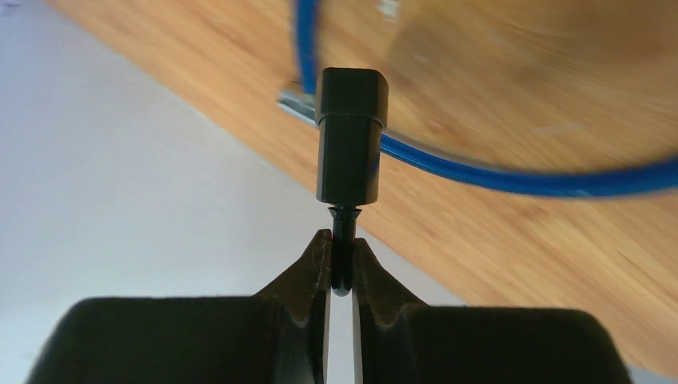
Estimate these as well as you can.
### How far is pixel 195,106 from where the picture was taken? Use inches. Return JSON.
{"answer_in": 21.8}

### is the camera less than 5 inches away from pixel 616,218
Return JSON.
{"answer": false}

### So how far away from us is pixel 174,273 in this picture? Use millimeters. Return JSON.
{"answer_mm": 551}

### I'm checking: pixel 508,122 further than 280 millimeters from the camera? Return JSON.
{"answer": false}

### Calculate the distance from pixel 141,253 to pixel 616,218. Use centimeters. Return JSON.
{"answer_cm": 59.1}

